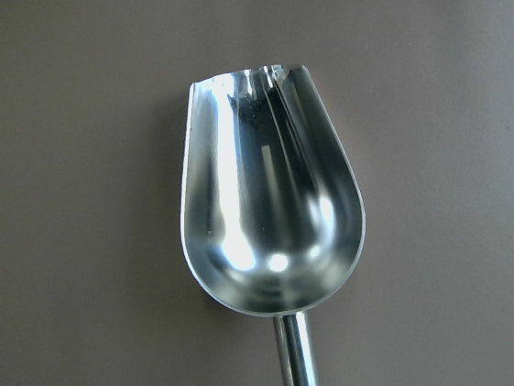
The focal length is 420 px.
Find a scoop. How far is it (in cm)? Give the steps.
Pixel: (271, 260)
Opposite edges: (181, 228), (364, 228)
Size in the image = 364 − 181 = 183 px
Real size ≈ 9.9 cm
Depth = focal length × real size ÷ size in the image = 420 × 9.9 ÷ 183 = 22.7 cm
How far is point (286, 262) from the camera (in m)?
0.23
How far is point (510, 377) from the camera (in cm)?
25.7
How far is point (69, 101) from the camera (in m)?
0.27
